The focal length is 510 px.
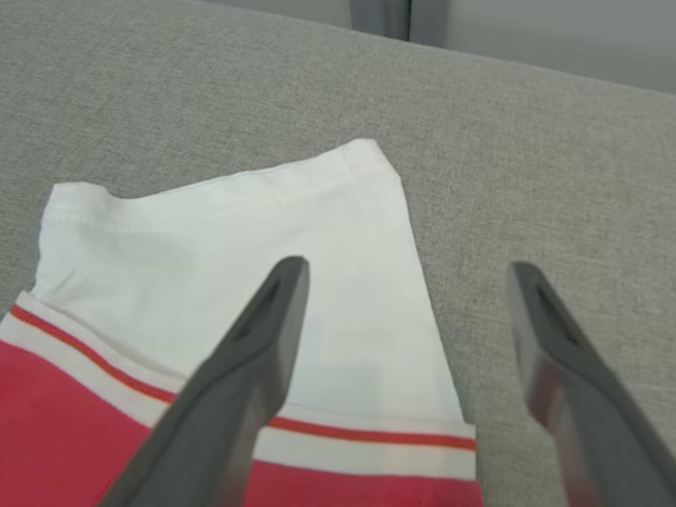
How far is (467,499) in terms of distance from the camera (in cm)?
15.3

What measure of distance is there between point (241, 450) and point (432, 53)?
0.214 m

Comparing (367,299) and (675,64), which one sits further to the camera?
(675,64)

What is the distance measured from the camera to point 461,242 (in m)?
0.191

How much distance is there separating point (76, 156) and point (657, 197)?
24.3 centimetres

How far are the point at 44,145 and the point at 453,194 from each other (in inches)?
6.78

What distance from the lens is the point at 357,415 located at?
16.7 cm

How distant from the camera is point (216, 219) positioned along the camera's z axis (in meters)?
0.202

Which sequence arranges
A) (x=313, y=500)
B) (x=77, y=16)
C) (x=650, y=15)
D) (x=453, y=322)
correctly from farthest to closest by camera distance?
1. (x=650, y=15)
2. (x=77, y=16)
3. (x=453, y=322)
4. (x=313, y=500)

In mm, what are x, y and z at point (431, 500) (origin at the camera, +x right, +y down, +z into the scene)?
(29, 77, 154)

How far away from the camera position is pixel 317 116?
224 mm

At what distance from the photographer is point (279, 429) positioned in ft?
0.551

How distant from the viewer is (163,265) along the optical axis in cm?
19.2

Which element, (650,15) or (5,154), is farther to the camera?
(650,15)

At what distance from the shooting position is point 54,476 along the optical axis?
6.51 inches

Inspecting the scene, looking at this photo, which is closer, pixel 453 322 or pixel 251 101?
pixel 453 322

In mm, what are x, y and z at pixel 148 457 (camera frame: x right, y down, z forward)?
(-24, 26, 69)

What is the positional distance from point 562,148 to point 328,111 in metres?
0.105

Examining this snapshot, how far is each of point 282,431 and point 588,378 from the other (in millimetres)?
116

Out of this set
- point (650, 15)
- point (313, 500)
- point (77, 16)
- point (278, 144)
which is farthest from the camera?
point (650, 15)

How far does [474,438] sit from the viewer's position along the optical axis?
0.161 meters

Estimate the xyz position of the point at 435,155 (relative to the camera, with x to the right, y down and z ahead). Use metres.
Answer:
(0.041, -0.042, 0.210)
